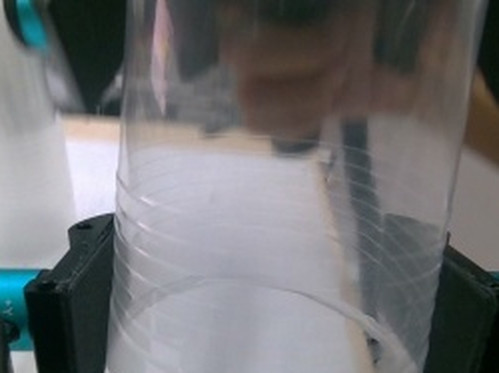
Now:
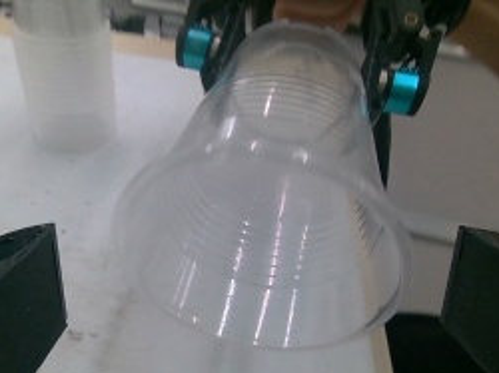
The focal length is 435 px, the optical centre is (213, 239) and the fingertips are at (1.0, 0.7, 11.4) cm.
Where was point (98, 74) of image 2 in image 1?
[52, 171]
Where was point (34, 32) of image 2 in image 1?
out of view
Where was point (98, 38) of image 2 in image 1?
[48, 135]
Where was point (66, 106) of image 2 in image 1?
[19, 207]
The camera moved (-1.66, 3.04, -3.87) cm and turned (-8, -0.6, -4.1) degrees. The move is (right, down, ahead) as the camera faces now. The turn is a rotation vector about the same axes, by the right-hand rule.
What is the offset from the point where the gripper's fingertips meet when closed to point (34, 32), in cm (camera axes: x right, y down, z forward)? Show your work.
Match in image 1: out of view, so can't triangulate
Depth ≈ 29.2 cm
Right of the camera = (x − centre x) × depth / focal length = (34 − 213) × 29.2 / 435 = -12.0 cm
Down from the camera = (y − centre y) × depth / focal length = (32 − 239) × 29.2 / 435 = -13.9 cm
Offset = (right, down, depth) − fingertips = (-12.0, -13.9, 29.2) − (1.0, 0.7, 11.4) = (-13.0, -14.6, 17.8) cm
Would closing now pinch that exact spot? no
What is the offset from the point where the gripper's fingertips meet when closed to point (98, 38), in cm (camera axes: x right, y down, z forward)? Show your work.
Match in image 1: (48, 135)
Lens distortion: small
Corrected for the turn = (48, 135) rotated by (8, 0.6, 4.1) degrees = (56, 57)
Shift in x = 56 − 98 = -42 px
Pixels from centre = 56 − 213 = -157 px
Depth = (focal length × move right − pixels from centre × move ahead) / shift = (435 × (-1.66) − (-157) × (-3.87)) / (-42) = (-722.1 − 607.59) / (-42) = -1329.69 / (-42) = 31.7 cm
Right of the camera ≈ -8.4 cm
Down from the camera ≈ -14.8 cm
Offset = (right, down, depth) − fingertips = (-8.4, -14.8, 31.7) − (1.0, 0.7, 11.4) = (-9.4, -15.5, 20.3) cm
Would closing now pinch that exact spot? no
